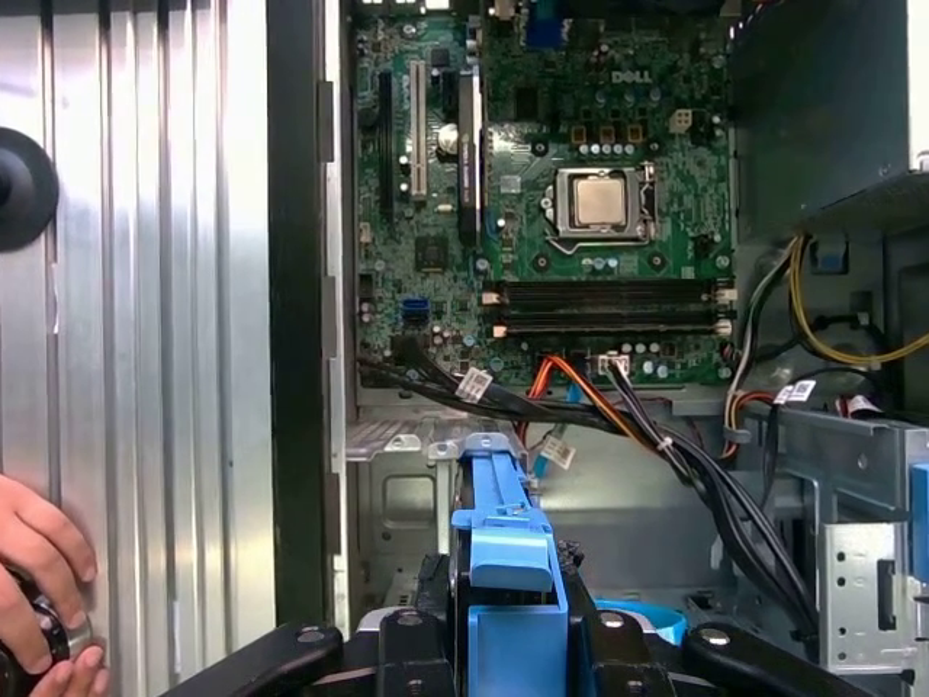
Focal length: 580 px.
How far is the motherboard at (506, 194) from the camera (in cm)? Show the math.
Actual size ≈ 24.2 cm
Endpoints: (357, 196), (728, 193)
Size in the image = sqrt((728 - 357)^2 + (196 - 193)^2) = 371 px
Depth = focal length * actual size / size in the image = 580 * 24.2 / 371 = 37.8 cm
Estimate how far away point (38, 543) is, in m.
0.357
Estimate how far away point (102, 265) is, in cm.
39.0
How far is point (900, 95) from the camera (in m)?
0.237
